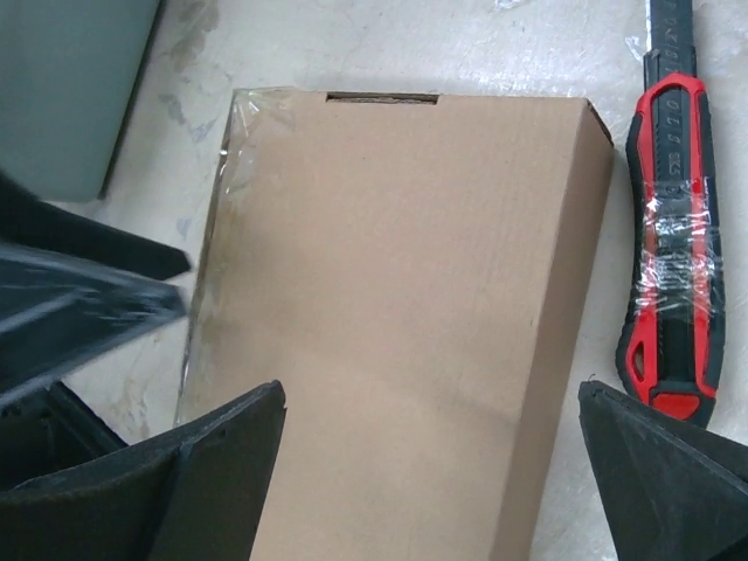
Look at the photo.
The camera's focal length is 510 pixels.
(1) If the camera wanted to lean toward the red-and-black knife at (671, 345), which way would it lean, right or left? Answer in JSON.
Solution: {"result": "right"}
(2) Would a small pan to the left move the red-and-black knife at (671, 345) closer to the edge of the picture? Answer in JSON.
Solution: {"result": "yes"}
